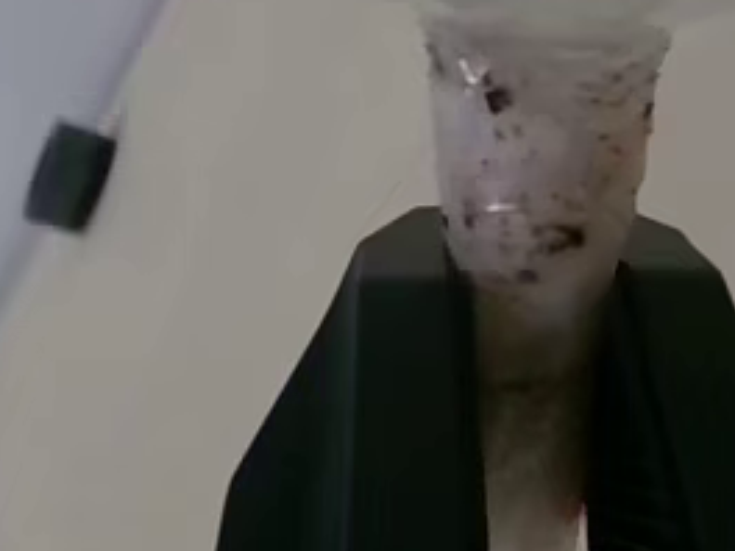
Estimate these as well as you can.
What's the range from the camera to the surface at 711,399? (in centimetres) About 7.0 cm.
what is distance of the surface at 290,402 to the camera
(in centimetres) Looks like 7.1 cm.
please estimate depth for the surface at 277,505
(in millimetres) Roughly 66 mm from the viewpoint.
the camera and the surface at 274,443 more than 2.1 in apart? yes
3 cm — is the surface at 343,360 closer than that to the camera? no
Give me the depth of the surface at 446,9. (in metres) It's 0.073 m away.
